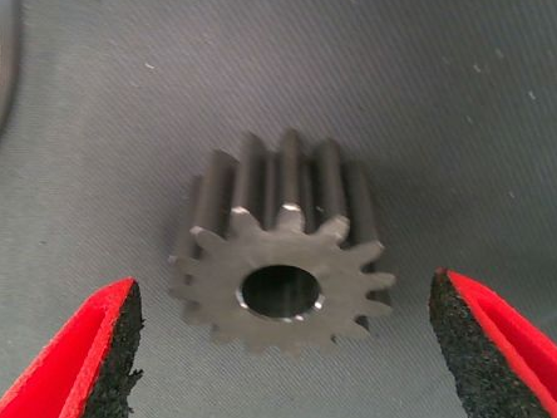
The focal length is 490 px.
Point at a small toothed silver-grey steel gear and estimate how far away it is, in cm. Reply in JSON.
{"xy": [277, 250], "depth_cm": 8.0}
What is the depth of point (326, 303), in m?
0.087
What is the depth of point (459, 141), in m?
0.096
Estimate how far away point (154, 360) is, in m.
0.142
